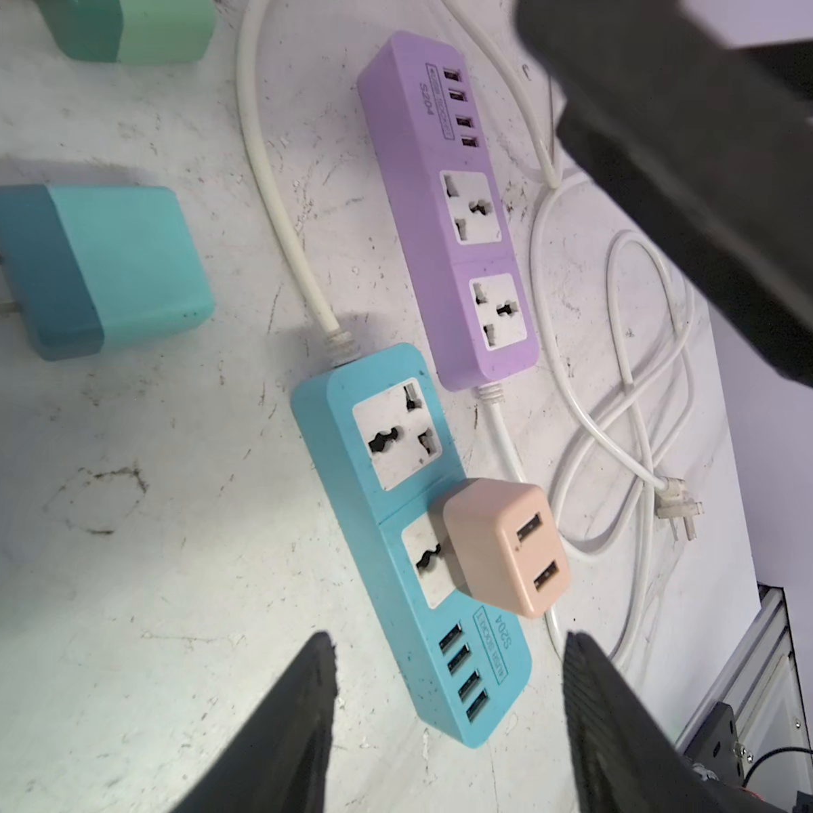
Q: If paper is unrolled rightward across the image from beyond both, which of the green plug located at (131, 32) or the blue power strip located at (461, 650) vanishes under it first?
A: the green plug
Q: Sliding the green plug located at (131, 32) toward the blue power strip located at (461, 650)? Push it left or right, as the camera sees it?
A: right
